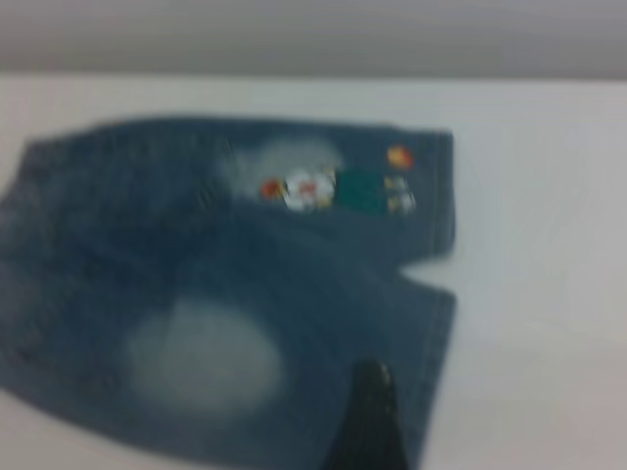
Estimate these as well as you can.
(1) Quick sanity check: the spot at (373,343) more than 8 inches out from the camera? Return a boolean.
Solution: true
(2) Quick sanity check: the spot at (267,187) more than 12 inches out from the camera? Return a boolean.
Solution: true
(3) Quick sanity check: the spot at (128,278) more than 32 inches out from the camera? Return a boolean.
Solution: false
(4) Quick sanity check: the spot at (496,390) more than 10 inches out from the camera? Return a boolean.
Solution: true
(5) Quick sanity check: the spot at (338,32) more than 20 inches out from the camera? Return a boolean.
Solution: true
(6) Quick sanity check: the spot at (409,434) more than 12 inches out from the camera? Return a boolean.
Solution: true
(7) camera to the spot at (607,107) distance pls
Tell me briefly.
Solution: That's 27.1 inches.
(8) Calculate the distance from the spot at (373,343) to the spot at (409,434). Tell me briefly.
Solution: I'd say 3.2 inches.
